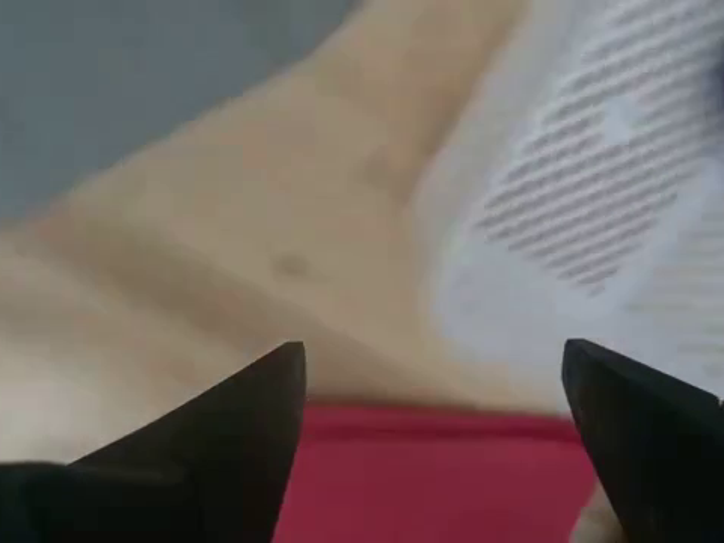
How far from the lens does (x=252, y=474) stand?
76 millimetres

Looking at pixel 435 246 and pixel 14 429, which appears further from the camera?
pixel 14 429

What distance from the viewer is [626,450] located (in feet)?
0.262

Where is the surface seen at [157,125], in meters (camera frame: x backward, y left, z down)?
(-0.199, 0.081, -0.058)

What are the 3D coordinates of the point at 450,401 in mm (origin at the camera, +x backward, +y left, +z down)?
(-271, -50, 73)

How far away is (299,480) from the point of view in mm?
271

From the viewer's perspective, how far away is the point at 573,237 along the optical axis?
234 mm

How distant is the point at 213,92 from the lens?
19.5 cm

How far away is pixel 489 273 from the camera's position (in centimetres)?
24.0

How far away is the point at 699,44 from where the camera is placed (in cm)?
20.0

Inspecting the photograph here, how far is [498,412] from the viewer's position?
0.277 meters

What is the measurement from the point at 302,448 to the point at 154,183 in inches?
5.98

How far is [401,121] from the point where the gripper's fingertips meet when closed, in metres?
0.129

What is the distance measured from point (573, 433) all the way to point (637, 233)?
0.123 meters

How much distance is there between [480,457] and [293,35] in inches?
9.24

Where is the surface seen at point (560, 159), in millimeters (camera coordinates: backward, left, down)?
(-216, -90, -51)

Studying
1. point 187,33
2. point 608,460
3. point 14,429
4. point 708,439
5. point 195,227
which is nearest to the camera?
point 708,439

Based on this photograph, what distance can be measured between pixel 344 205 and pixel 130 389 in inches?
5.64

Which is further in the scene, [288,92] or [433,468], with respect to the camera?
[433,468]

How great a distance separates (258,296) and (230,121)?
0.080 m

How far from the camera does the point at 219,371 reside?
25.0 centimetres

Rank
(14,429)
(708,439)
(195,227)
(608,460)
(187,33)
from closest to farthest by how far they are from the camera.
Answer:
1. (708,439)
2. (608,460)
3. (187,33)
4. (195,227)
5. (14,429)

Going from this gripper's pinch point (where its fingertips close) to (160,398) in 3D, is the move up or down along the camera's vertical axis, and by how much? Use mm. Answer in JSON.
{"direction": "down", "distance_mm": 46}

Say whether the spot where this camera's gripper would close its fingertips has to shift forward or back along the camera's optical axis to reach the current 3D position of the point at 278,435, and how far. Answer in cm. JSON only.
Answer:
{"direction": "back", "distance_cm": 2.2}

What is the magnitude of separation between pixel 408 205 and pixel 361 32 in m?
0.074

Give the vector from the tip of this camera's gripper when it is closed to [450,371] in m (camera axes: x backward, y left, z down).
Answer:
(-0.154, -0.031, 0.035)

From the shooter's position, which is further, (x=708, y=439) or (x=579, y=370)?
(x=579, y=370)
